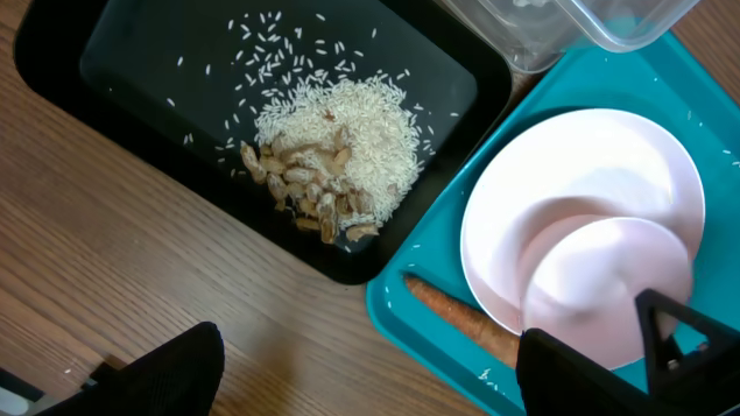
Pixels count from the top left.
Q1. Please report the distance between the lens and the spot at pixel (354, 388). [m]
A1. 0.337m

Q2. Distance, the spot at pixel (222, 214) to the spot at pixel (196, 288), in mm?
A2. 68mm

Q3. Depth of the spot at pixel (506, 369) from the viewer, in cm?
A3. 33.6cm

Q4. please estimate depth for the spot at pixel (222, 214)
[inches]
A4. 11.7in

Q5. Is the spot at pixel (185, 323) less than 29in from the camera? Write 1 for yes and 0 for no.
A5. 1

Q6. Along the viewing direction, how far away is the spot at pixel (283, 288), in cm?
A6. 31.2cm

